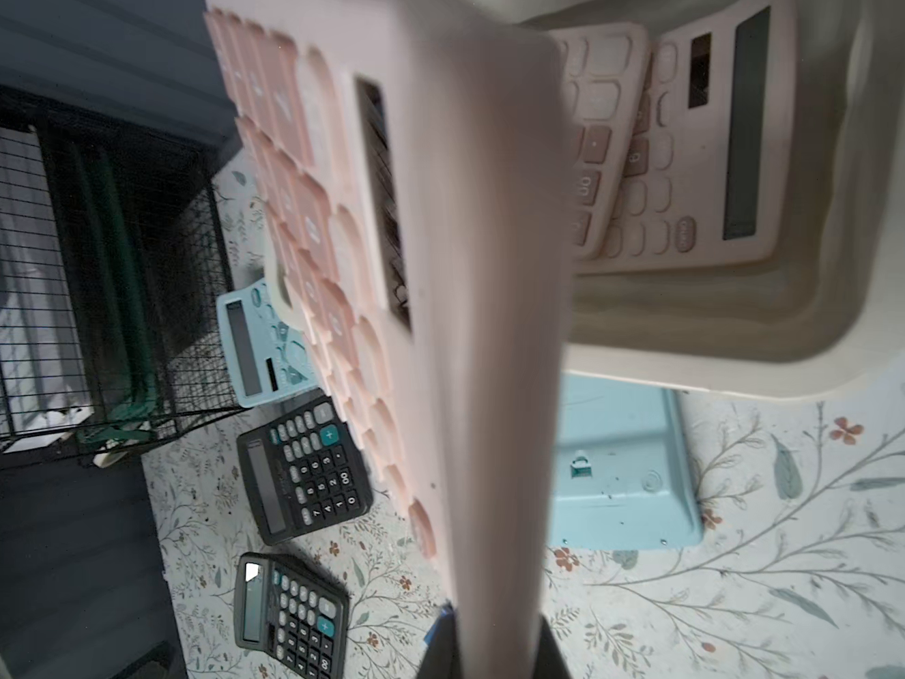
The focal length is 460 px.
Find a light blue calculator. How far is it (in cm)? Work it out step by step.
Pixel: (269, 365)
Edges: (243, 288), (280, 399)
Apparent size = √((280 - 243)² + (399 - 288)²) = 117 px
Real size ≈ 12.0 cm
Distance from the camera = focal length × real size / apparent size = 460 × 12.0 / 117 = 47.2 cm
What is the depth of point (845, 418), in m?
0.25
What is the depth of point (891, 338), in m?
0.12
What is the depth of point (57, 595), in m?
0.69
